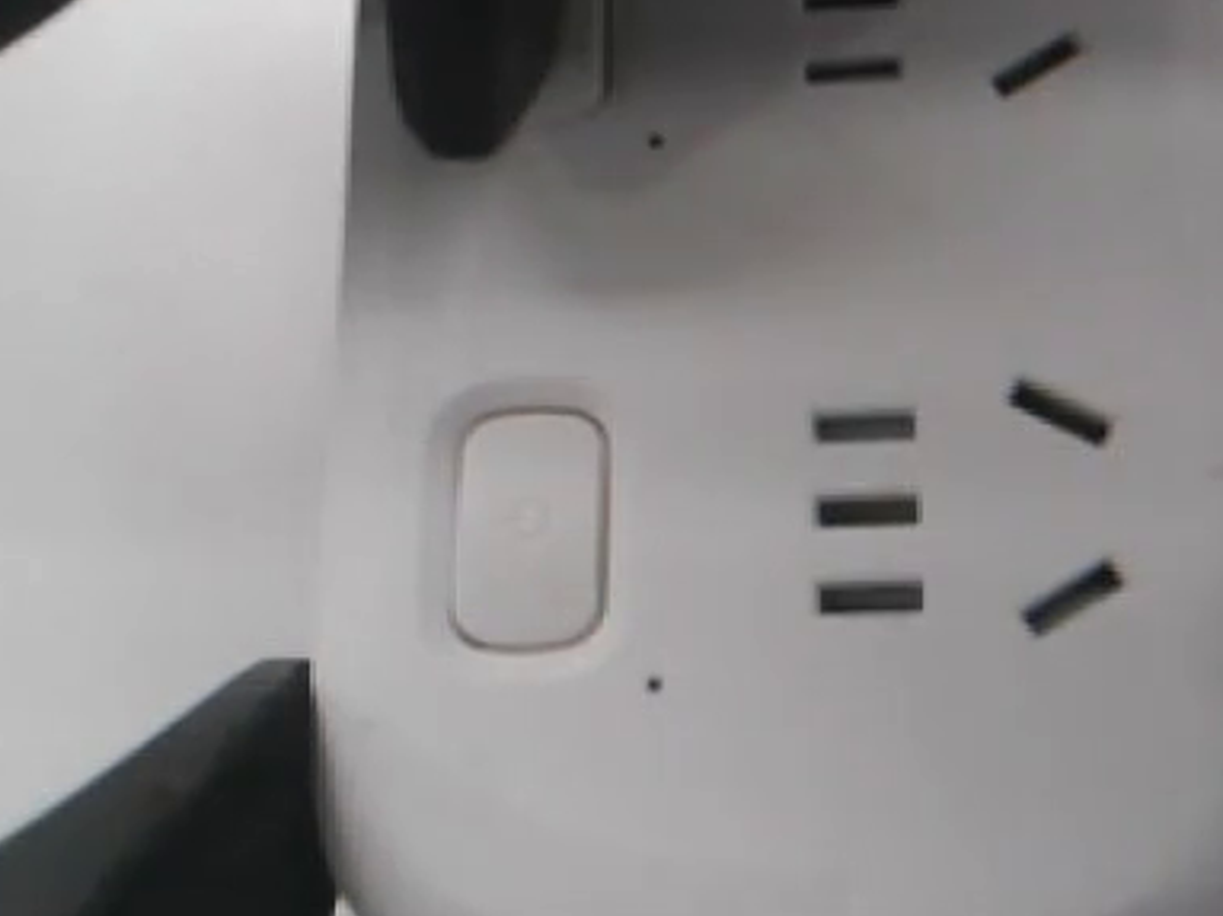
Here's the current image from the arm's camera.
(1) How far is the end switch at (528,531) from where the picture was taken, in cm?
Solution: 11.1 centimeters
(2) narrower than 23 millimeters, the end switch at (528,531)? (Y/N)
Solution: Y
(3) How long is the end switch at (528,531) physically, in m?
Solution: 0.017 meters
